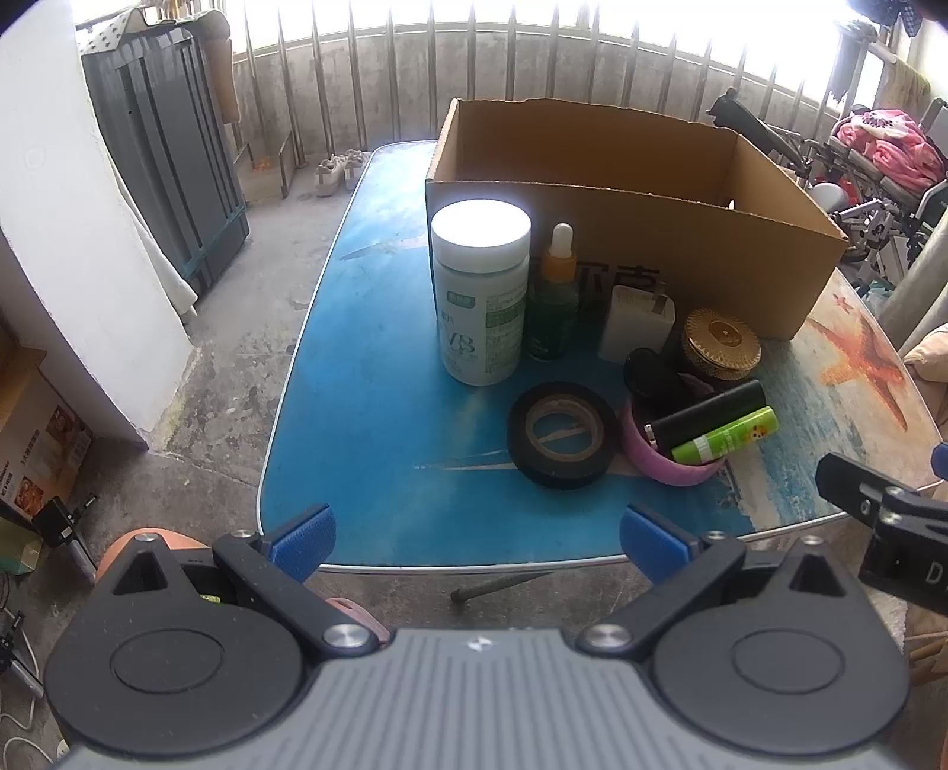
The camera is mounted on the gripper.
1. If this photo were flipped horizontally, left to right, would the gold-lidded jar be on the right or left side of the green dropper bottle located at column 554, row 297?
left
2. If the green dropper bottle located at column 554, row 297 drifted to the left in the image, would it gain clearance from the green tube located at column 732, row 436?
yes
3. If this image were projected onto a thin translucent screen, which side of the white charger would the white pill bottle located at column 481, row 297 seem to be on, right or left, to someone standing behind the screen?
right
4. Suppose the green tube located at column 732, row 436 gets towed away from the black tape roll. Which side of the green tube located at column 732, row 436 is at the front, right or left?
right
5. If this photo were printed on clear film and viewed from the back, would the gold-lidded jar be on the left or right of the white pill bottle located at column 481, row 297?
left
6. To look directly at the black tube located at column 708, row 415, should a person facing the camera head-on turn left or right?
left
